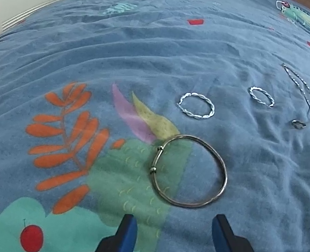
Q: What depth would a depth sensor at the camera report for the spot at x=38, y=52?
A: 30.0 cm
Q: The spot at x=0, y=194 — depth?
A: 14.4 cm
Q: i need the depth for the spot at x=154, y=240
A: 13.5 cm
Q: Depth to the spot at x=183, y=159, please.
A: 18.4 cm
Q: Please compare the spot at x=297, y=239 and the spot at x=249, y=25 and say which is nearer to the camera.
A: The spot at x=297, y=239
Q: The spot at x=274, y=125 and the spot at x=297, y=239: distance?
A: 13.7 cm
